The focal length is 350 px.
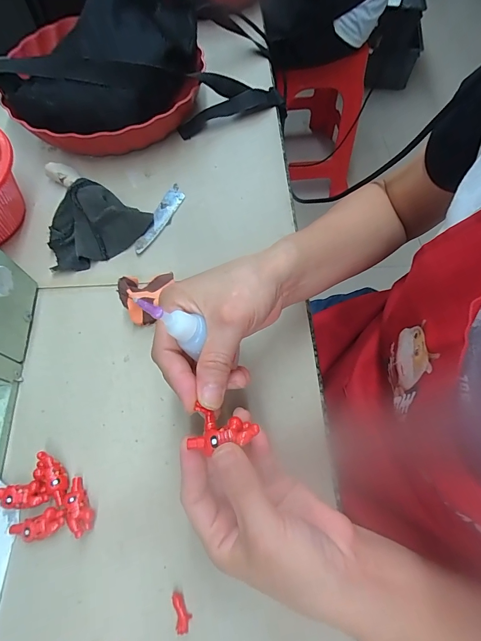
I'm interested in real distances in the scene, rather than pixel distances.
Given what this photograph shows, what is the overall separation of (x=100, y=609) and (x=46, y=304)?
26.1 cm

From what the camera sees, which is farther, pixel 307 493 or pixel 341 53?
pixel 341 53

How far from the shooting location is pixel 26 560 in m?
0.26

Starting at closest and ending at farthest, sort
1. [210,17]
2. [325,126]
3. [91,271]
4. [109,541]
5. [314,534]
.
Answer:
1. [314,534]
2. [109,541]
3. [91,271]
4. [210,17]
5. [325,126]

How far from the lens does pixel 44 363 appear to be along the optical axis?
320mm

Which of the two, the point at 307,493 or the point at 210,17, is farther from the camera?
the point at 210,17

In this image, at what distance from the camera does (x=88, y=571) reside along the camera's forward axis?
0.25 metres

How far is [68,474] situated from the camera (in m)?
0.28

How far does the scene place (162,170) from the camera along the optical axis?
0.42 metres

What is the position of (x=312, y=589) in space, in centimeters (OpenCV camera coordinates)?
(3.8, 14.2, 18.2)

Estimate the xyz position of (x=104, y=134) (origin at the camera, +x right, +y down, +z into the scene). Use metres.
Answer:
(-0.148, -0.203, 0.376)

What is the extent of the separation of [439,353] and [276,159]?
0.31 metres

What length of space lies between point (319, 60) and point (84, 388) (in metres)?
0.98

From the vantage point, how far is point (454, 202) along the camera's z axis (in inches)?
9.15

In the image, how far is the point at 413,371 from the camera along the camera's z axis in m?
0.25

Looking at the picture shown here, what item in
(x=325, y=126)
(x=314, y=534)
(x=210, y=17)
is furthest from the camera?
(x=325, y=126)

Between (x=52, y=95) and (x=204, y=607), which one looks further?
(x=52, y=95)

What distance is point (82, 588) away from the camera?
25.0 centimetres

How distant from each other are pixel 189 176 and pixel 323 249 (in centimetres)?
22.2

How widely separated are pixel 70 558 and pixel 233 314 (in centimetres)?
22.4

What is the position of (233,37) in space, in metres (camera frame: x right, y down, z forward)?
(-0.010, -0.415, 0.506)

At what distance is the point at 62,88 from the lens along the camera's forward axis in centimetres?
37.4

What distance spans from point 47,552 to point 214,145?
448 mm
